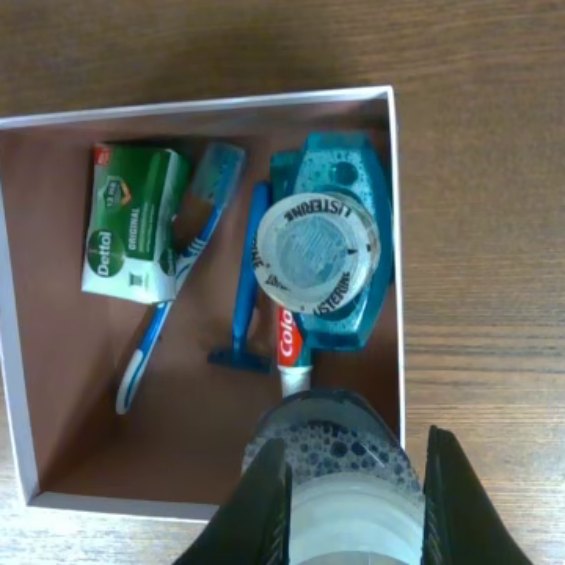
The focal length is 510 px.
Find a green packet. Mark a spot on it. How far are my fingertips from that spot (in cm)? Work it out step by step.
Where the fingertips would meet: at (327, 468), depth ≈ 9.5 cm
Green packet: at (142, 173), depth ≈ 28.2 cm
Ahead = object depth − fingertip depth = 28.2 − 9.5 = 18.7 cm
Right of the fingertips ≈ -10.3 cm
Down from the fingertips ≈ -9.5 cm
Total distance = √(ahead² + right² + down²) = √(18.7² + (-10.3)² + (-9.5)²) = 23.4 cm
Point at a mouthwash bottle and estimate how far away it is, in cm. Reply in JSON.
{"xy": [324, 236], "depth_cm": 12.9}
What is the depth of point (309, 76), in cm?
29.5
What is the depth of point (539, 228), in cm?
28.7
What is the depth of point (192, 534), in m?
0.35
